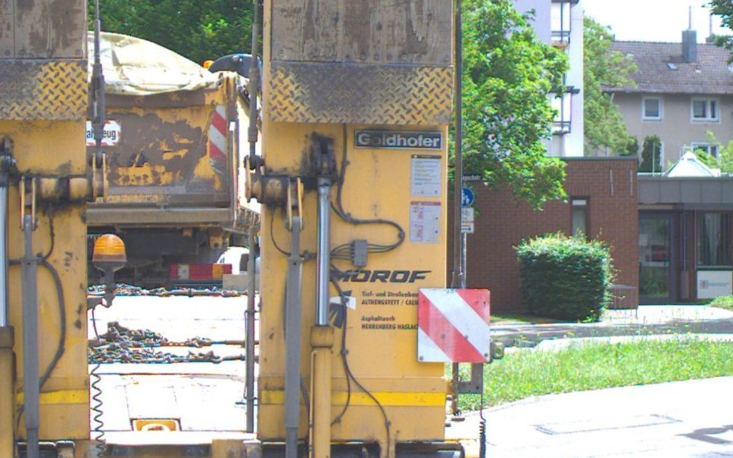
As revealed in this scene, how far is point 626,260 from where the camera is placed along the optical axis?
57.4 metres

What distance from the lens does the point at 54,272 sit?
954 centimetres

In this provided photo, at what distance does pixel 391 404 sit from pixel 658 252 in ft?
175

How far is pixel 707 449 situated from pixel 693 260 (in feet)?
171

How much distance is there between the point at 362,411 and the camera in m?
9.92

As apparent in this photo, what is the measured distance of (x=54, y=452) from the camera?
9622 millimetres

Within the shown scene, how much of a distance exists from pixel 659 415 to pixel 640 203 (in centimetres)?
4396

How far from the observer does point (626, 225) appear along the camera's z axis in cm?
6284

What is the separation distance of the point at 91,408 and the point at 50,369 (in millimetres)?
273

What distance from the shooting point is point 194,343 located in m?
14.7

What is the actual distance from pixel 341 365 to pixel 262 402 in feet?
3.16

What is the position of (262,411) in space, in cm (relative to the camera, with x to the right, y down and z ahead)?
(-42, 74, 1053)

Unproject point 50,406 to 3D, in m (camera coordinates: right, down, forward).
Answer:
(-1.18, 0.65, 9.62)

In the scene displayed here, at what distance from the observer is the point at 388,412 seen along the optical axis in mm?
9871

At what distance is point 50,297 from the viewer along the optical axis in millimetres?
9530

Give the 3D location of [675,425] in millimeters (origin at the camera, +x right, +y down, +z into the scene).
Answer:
(2174, 1372, 18352)

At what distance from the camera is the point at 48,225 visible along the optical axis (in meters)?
9.61
